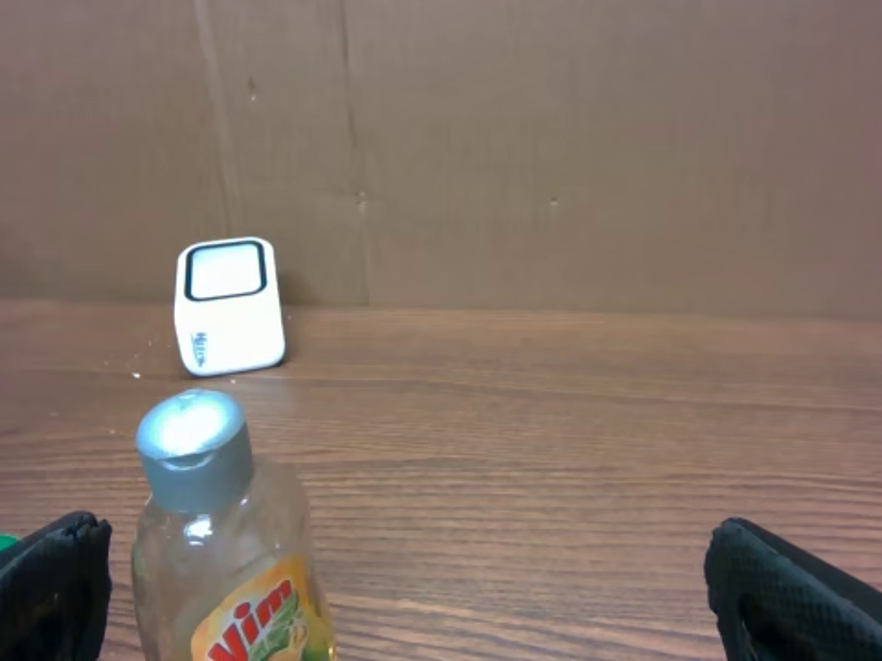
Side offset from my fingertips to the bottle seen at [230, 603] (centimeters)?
5.9 cm left
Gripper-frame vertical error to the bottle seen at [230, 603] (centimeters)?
8.1 cm down
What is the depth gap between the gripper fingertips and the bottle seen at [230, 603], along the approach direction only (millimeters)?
Roughly 58 mm
